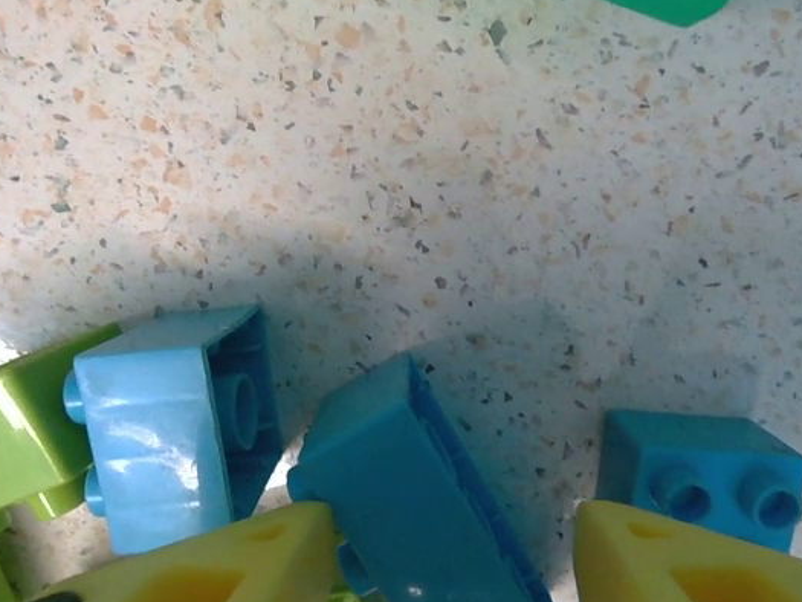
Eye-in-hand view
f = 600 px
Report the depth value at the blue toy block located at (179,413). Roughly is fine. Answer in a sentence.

I'd estimate 9 cm.

